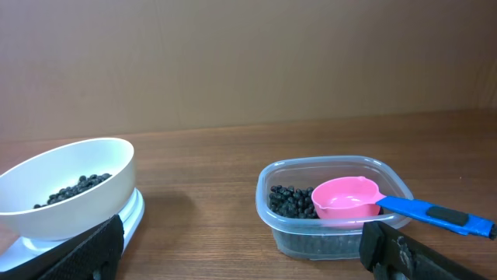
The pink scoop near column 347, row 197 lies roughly 23.4 centimeters from the fingertips.
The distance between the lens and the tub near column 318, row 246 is 25.9 centimeters.
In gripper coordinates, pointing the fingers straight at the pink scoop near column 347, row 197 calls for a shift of 11.8 centimeters right and 11.2 centimeters down.
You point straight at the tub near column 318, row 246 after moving 7.5 centimeters right and 13.7 centimeters down.
